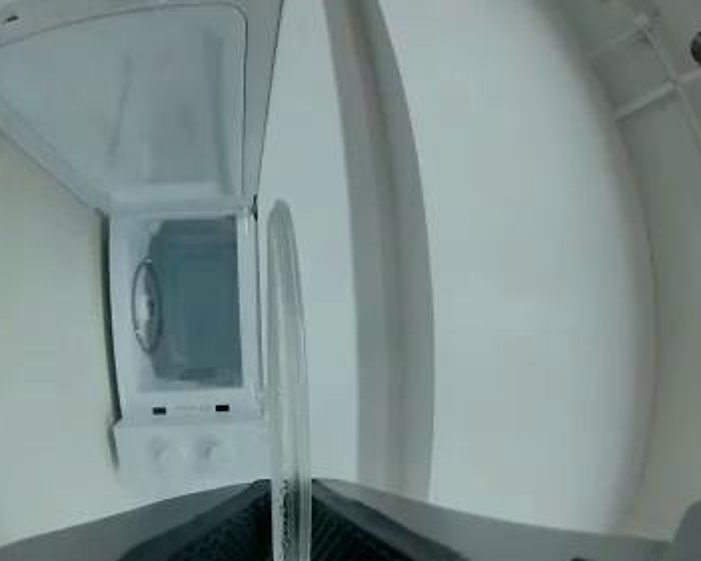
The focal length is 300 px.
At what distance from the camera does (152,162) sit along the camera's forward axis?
0.303 meters

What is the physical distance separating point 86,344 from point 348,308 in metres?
0.681

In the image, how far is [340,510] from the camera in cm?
7.4

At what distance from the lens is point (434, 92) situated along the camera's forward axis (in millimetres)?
978

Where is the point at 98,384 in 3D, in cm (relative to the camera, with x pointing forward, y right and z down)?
(34.2, -38.4, 15.1)

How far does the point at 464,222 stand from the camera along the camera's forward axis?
0.917m

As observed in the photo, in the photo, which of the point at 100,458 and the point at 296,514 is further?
the point at 100,458

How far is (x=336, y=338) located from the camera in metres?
0.865

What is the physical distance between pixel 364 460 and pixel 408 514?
0.912 metres

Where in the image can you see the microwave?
(182, 344)

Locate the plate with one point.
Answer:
[282, 382]

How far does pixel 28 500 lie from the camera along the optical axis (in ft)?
0.477

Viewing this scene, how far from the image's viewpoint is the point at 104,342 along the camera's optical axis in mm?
378

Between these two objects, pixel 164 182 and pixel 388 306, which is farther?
pixel 388 306

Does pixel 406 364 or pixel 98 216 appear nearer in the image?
pixel 98 216

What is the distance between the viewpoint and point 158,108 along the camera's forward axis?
0.744ft

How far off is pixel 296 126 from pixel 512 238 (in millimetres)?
777

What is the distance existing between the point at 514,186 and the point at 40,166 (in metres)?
1.240

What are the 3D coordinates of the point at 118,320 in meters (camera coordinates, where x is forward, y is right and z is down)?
(0.383, -0.361, 0.053)
